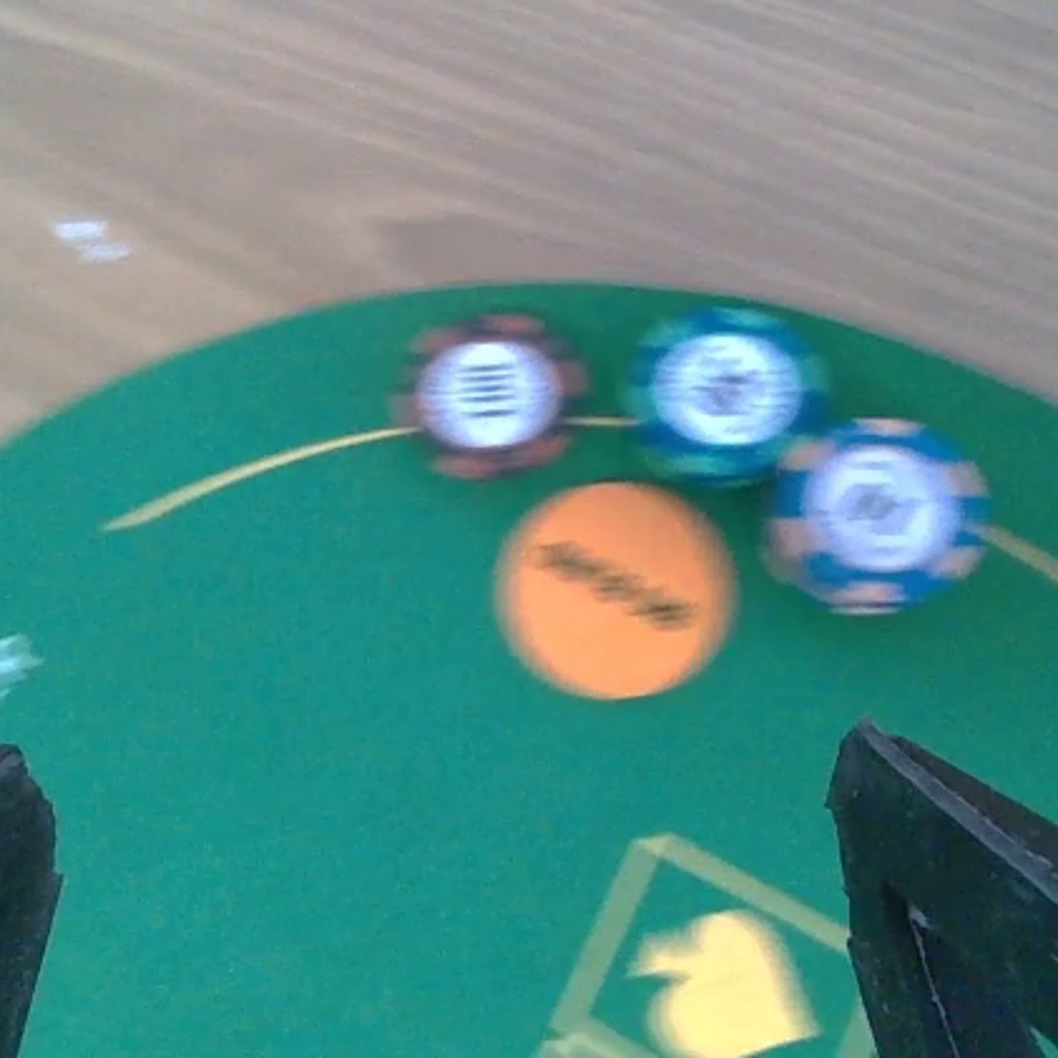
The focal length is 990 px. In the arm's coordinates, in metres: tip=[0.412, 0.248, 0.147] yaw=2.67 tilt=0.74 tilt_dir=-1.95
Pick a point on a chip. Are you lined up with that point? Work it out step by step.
Chip: pixel (727, 385)
Where the gripper would land, going straight down: (492, 765)
Gap right in the image ≈ 0.056 m
Gap up in the image ≈ 0.082 m
Image right, in the arm's axes = (cos(yaw), sin(yaw)) = (cos(2.67), sin(2.67)) = (-0.891, 0.454)
Image up, in the arm's axes = (-sin(yaw), cos(yaw)) = (-0.454, -0.891)
Move = gap right × image right + gap up × image up = 0.056 × (-0.891, 0.454) + 0.082 × (-0.454, -0.891) = (-0.087, -0.048) m
Target = tip + move = (0.412, 0.248) + (-0.087, -0.048) = (0.325, 0.200) m
Length of the move = √((-0.087)² + (-0.048)²) = 0.099 m
Lined up (within 0.02 m)? 0.099 ≥ 0.02, so no
